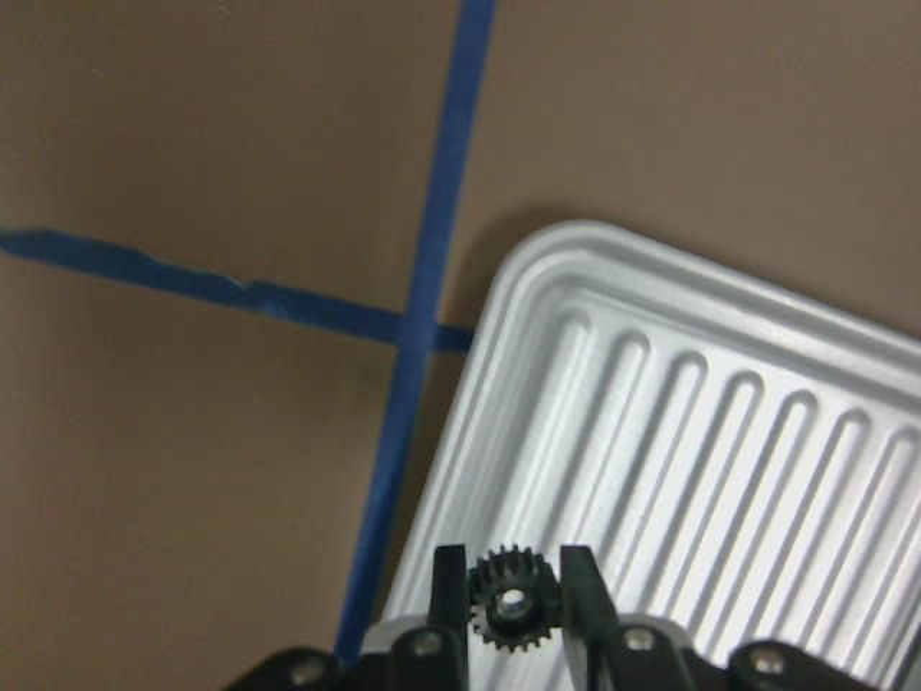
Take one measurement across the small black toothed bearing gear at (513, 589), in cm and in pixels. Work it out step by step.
Real span ≈ 2.0 cm
Endpoints: (510, 551), (520, 647)
Span in pixels = √((520 − 510)² + (647 − 551)²) = 97 px
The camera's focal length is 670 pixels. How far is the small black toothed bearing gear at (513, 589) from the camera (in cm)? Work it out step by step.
Depth = focal length × real span / span in pixels = 670 × 2.0 / 97 = 13.8 cm
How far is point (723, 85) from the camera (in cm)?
20.3
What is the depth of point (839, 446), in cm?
22.2
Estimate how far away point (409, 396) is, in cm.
21.1
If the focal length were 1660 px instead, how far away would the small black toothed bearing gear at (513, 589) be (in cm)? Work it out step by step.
Depth = focal length × real span / span in pixels = 1660 × 2.0 / 97 = 34.2 cm
